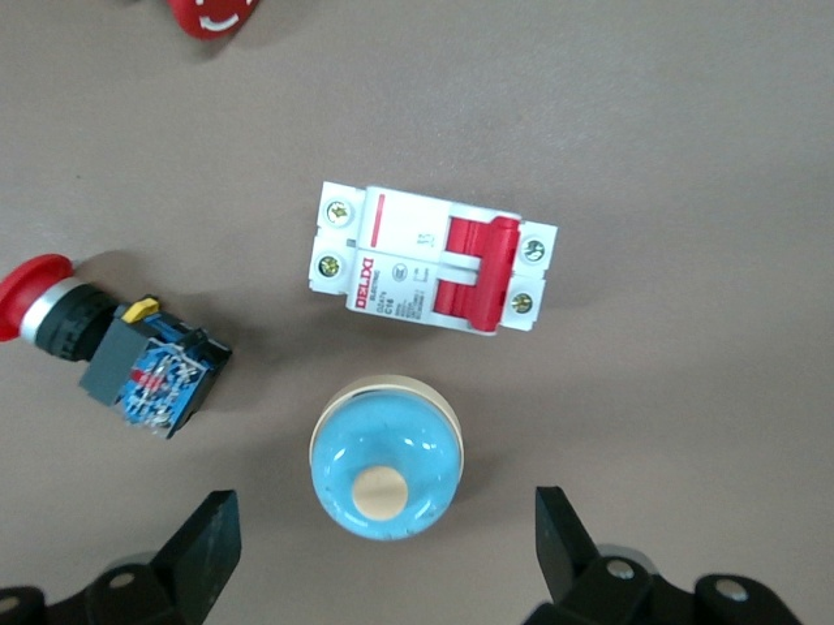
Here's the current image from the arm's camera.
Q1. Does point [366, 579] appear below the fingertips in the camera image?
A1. yes

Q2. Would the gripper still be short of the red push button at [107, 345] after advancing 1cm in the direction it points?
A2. yes

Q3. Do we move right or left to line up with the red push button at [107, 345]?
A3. left

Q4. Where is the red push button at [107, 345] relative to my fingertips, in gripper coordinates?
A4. left 10.2cm, up 4.6cm, forward 2.4cm

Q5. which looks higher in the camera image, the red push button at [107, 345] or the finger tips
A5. the red push button at [107, 345]

